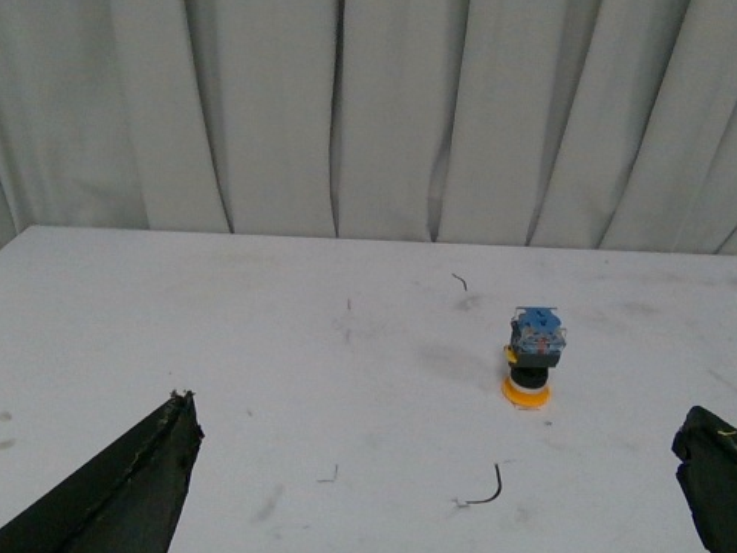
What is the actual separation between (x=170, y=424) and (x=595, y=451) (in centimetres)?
41.2

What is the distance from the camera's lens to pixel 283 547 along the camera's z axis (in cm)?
36.0

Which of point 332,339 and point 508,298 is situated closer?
point 332,339

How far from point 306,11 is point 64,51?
24.9 cm

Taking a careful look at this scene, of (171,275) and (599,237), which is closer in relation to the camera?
(171,275)

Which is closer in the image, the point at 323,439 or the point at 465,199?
the point at 323,439

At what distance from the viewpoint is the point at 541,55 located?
1.822ft

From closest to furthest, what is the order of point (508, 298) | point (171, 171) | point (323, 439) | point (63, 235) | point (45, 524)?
point (45, 524), point (323, 439), point (508, 298), point (171, 171), point (63, 235)

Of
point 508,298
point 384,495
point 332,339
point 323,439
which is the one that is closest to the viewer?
point 384,495

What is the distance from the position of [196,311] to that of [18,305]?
17.3cm

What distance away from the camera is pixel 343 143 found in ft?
2.043

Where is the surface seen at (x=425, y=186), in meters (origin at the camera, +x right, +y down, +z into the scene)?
(0.063, -0.099, 0.652)

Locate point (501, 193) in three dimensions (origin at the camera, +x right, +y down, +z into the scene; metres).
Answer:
(0.147, -0.091, 0.653)

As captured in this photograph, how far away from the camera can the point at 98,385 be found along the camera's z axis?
0.481 metres

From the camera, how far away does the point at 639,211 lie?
2.174 ft

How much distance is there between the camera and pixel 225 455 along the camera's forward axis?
421mm

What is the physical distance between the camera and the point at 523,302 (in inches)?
23.69

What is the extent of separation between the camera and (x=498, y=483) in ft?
1.334

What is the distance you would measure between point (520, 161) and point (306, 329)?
28.7 cm

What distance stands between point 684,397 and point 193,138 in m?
0.528

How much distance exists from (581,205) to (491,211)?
0.335 ft

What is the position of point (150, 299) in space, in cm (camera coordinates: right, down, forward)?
(-21.5, 2.3, 58.8)

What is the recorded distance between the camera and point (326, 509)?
1.262 feet
